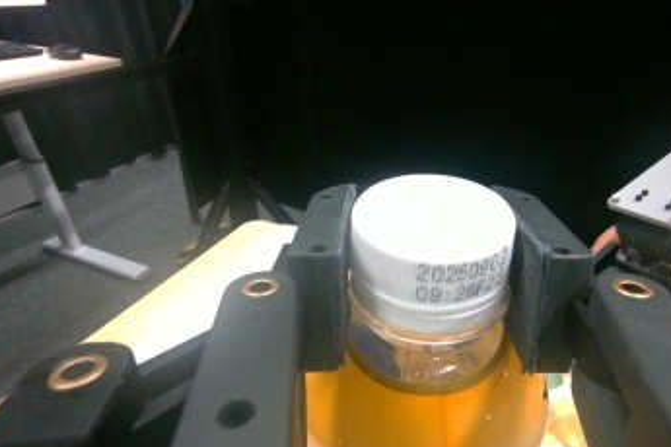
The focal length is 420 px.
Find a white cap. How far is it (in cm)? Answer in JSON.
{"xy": [434, 224], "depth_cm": 8.8}
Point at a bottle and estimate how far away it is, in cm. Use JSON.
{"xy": [430, 401], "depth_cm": 8.8}
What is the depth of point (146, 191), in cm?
209.1
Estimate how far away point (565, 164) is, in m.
0.98
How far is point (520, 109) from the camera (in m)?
1.01
